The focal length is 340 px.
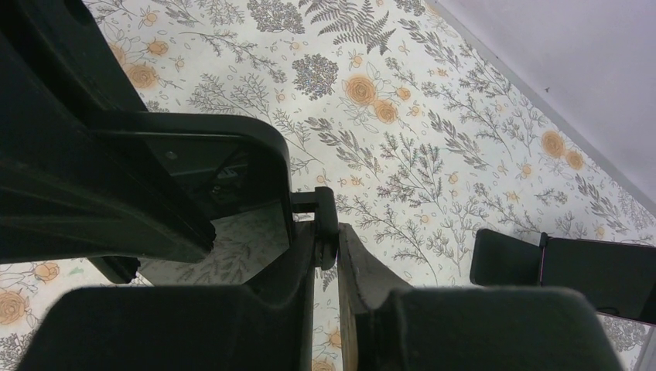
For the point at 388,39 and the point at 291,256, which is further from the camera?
the point at 388,39

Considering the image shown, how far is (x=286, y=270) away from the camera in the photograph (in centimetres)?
9.0

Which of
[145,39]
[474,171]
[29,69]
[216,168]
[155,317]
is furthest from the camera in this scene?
[474,171]

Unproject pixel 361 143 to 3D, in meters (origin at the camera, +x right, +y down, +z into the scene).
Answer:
(0.037, -0.056, 0.405)

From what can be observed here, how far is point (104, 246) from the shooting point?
0.105 meters

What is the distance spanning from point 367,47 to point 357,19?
1.65 inches

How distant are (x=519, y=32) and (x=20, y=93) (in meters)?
0.543

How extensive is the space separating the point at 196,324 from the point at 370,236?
1.177ft

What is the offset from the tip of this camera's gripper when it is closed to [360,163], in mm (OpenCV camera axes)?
(36, -49, 250)

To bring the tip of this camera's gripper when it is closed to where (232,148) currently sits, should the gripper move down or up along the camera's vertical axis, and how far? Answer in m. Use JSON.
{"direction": "up", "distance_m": 0.029}

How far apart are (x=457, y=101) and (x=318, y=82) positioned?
0.192m

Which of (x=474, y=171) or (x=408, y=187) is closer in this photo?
(x=408, y=187)

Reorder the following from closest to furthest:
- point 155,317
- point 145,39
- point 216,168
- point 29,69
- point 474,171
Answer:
1. point 155,317
2. point 29,69
3. point 216,168
4. point 145,39
5. point 474,171

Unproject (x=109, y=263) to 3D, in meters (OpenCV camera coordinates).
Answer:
(-0.087, 0.029, 0.130)

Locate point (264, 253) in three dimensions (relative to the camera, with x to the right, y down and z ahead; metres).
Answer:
(-0.028, 0.027, 0.141)

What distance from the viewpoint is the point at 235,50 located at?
39.2cm

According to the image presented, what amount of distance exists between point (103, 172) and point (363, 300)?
6.6cm

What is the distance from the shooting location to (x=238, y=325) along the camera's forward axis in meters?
0.039

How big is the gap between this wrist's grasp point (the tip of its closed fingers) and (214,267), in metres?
0.056

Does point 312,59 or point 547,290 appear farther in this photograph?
point 312,59

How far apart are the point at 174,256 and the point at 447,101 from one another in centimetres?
41.8

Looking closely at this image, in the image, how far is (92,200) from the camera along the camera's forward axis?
79 mm

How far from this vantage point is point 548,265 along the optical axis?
355 millimetres

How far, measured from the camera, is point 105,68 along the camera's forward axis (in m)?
0.081

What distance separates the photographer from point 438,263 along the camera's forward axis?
15.61 inches

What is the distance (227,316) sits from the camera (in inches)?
1.42

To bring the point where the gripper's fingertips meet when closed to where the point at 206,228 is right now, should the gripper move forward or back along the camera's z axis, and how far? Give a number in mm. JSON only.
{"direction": "back", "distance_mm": 34}
